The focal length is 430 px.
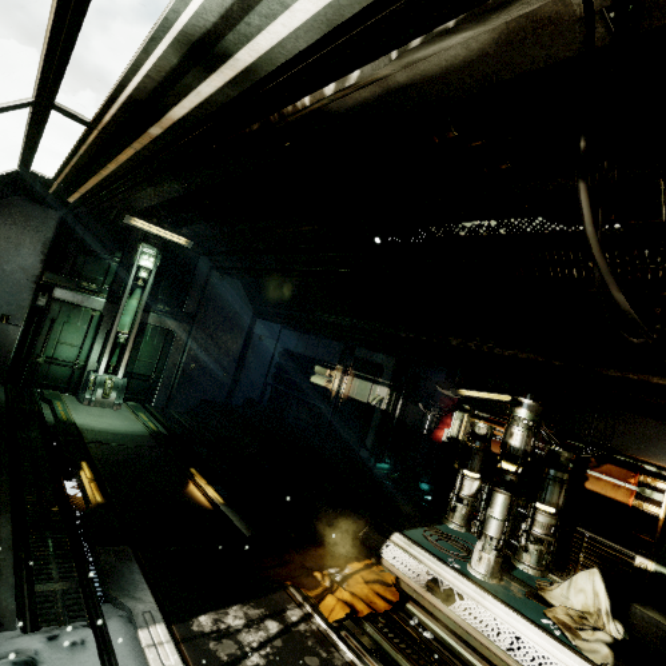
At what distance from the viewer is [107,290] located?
35.0 ft

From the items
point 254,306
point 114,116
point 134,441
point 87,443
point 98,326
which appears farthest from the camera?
point 254,306

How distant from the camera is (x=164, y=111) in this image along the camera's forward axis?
3.26 meters

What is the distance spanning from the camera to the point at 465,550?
6.31 m

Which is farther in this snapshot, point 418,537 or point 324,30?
point 418,537

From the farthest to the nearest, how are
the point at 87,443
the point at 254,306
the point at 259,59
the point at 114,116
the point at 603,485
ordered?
the point at 254,306 > the point at 87,443 > the point at 603,485 > the point at 114,116 > the point at 259,59

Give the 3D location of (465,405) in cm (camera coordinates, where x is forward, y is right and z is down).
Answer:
(801, 251, 137)

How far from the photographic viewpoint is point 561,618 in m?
4.91

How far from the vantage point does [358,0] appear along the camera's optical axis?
1734mm

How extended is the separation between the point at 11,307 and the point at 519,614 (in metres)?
11.0

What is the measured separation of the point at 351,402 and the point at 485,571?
5.35 meters

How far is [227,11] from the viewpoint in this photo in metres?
2.02

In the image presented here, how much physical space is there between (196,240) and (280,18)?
9.77m

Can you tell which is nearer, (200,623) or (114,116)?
(114,116)

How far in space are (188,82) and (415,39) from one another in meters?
1.44

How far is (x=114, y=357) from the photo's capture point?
34.6ft

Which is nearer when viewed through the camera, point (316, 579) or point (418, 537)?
point (316, 579)

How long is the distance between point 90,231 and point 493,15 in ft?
34.4

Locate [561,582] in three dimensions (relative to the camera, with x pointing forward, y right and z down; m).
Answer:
(5.64, 3.07, 3.36)

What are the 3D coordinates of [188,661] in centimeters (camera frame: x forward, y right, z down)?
(345, -114, 262)

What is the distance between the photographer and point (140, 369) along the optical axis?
1140 cm

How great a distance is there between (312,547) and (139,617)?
2613 mm

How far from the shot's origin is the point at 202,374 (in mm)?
12400
